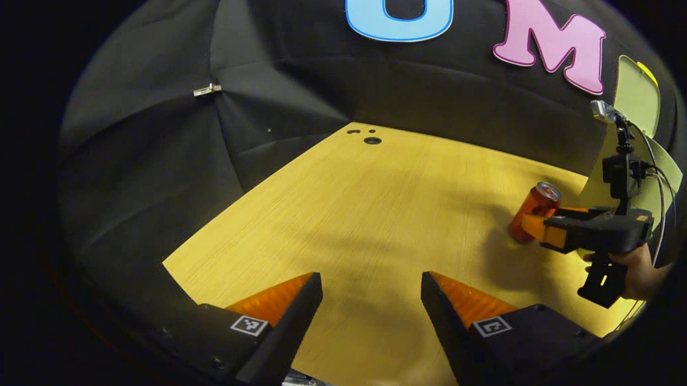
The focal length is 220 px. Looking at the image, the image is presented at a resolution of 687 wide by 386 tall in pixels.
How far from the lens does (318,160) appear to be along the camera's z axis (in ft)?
1.859

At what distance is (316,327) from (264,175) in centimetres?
72.6

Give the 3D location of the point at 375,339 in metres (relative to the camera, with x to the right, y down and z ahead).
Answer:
(0.030, 0.201, 0.201)

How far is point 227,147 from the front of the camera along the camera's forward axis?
2.334 ft

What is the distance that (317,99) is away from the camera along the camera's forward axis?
2.297 feet

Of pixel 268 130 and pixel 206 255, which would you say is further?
pixel 268 130

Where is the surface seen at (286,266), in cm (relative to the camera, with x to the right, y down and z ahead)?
(-8.9, 12.6, 30.5)

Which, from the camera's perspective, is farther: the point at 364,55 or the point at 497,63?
the point at 364,55

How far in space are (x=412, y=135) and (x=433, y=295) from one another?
65.2 centimetres

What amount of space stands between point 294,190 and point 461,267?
0.365 metres

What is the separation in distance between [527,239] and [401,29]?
0.623 meters

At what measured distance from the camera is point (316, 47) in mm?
536

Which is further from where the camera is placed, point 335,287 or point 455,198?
point 455,198

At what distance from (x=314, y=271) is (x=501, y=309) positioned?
258 millimetres

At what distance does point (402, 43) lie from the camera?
424mm

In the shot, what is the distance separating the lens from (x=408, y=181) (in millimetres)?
467

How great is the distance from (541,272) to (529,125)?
1.515 feet

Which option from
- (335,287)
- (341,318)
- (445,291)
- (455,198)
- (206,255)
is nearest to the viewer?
(445,291)

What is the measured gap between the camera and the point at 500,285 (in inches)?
9.07

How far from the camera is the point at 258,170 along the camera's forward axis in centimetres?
81.2

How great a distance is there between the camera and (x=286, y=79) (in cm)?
65.6

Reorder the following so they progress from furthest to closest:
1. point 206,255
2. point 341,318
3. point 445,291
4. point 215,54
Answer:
1. point 215,54
2. point 206,255
3. point 341,318
4. point 445,291

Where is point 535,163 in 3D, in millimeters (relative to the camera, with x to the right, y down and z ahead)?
(608, -98, 483)
